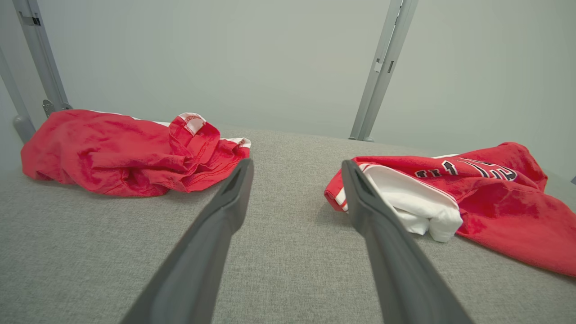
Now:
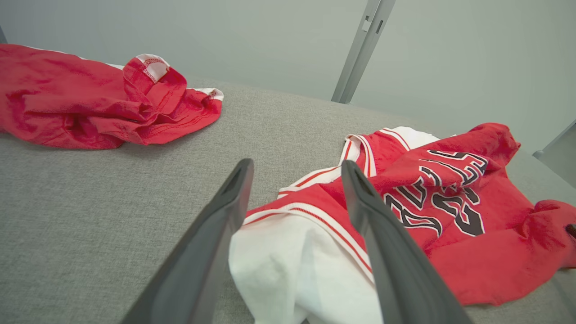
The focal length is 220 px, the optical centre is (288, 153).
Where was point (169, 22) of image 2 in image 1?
[202, 78]
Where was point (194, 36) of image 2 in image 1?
[223, 88]
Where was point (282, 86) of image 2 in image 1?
[303, 126]
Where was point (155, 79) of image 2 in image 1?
[193, 132]
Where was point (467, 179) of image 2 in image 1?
moved
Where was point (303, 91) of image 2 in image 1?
[322, 129]
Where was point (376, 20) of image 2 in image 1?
[387, 61]
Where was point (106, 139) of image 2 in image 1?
[155, 188]
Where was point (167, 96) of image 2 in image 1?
[203, 147]
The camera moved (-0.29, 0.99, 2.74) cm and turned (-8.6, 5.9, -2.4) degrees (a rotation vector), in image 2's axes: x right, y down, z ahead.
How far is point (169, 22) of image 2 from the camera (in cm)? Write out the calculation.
In image 1: (202, 78)
Lens distortion: small
Without the rotation = (202, 78) rotated by (8.6, -5.9, 2.4) degrees = (172, 29)
Shift in y = 29 − 22 = 7 px, too small to triangulate
Estimated depth ≈ 56.4 cm
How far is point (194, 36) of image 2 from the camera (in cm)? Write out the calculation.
In image 1: (223, 88)
Lens distortion: small
Without the rotation = (223, 88) rotated by (8.6, -5.9, 2.4) degrees = (196, 43)
Shift in y = 43 − 36 = 7 px, too small to triangulate
Estimated depth ≈ 58.9 cm
